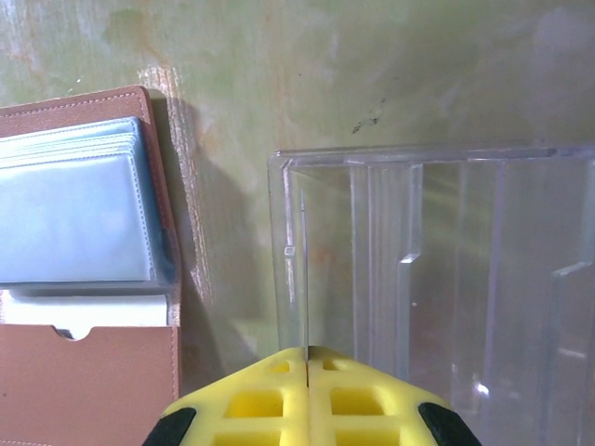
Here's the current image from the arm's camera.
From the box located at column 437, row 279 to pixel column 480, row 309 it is 2 centimeters.
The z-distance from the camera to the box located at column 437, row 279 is 14 centimeters.
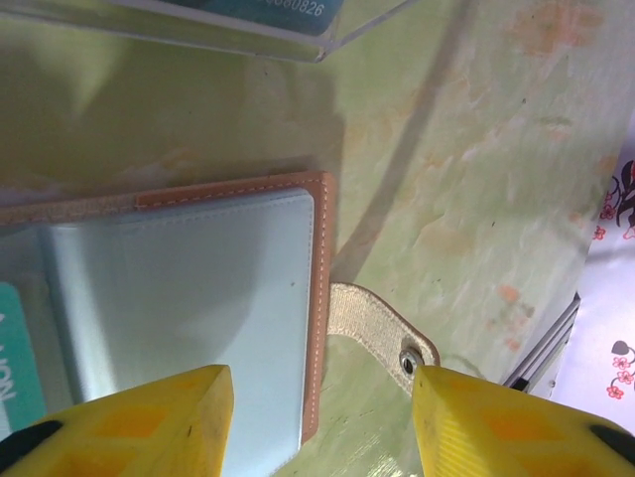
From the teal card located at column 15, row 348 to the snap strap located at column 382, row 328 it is 9 centimeters.
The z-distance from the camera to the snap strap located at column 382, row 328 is 12 centimeters.
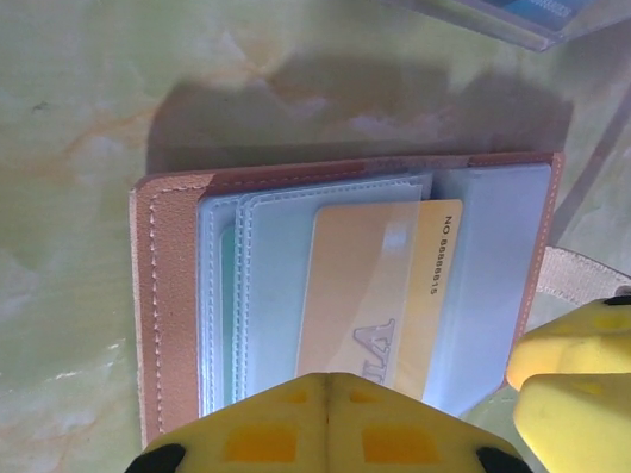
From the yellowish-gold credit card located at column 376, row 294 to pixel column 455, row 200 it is 4 centimeters.
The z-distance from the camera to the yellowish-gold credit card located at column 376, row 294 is 13 centimeters.
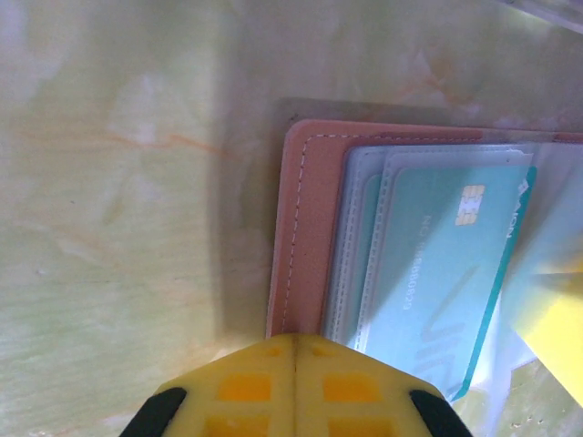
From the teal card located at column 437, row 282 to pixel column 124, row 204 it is 9 centimeters.
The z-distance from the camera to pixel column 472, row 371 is 13 centimeters.
